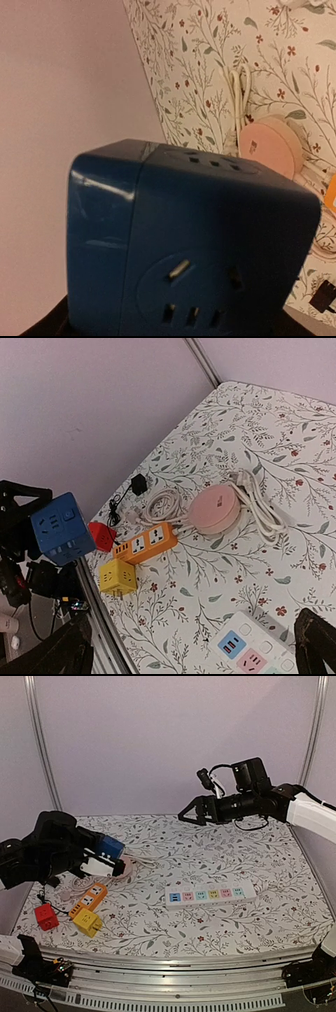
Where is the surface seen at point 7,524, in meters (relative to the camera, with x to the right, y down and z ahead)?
(-0.183, 0.020, 0.230)

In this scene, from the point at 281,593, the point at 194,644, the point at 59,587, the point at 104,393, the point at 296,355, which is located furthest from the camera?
the point at 104,393

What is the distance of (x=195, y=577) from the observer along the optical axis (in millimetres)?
428

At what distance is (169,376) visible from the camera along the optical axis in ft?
2.202

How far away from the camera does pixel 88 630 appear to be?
96mm

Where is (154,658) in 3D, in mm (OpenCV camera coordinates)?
(-31, 287, 386)

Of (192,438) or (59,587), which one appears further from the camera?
(192,438)

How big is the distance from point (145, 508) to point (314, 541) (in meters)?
0.402

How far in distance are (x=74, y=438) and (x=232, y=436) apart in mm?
436

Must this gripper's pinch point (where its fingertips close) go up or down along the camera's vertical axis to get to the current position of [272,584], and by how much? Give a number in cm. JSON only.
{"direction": "down", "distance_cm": 7.4}

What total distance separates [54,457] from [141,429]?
0.910ft

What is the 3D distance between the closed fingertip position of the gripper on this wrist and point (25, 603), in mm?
226

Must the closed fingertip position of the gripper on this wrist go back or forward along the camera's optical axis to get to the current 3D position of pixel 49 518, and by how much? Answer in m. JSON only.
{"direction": "forward", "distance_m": 0.155}

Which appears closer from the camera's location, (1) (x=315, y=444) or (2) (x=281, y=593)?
(2) (x=281, y=593)

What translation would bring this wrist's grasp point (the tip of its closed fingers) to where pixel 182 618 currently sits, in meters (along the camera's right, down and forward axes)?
(0.013, 0.152, 0.308)

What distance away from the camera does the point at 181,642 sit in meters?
0.376

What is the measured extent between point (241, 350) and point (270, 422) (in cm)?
22.4

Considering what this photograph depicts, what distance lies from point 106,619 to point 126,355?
685 mm

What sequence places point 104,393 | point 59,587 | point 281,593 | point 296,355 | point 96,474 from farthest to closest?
point 96,474 > point 104,393 > point 59,587 > point 296,355 > point 281,593

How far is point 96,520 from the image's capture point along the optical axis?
709 mm

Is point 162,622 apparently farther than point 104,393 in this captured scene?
No

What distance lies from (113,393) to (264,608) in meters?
0.642

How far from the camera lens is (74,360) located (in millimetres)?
519

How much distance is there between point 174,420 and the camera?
2.501ft

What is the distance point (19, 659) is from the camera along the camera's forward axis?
0.187ft

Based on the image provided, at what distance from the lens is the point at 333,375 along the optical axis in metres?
0.355

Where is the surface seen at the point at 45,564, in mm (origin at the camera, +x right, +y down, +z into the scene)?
(-308, 145, 535)
